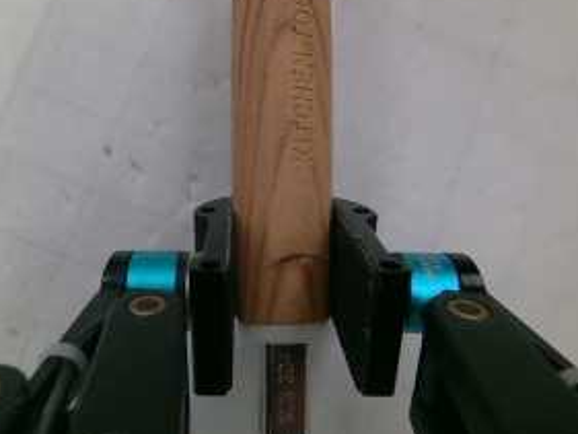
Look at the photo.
Question: camera to point <245, 418> distance pls
Report lengths in millimetres. Return JSON.
Answer: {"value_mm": 119}

Question: Using depth, how far is the handle near <280, 93> from point <445, 196>? Report lengths in millimetres. Return JSON.
Answer: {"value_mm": 70}

Question: Can you see whether the handle near <280, 93> or point <445, 196> is farther from the camera? Return JSON.
Answer: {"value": "point <445, 196>"}

Question: camera to point <574, 35> distance pls
Report lengths in millimetres. Return JSON.
Answer: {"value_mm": 142}

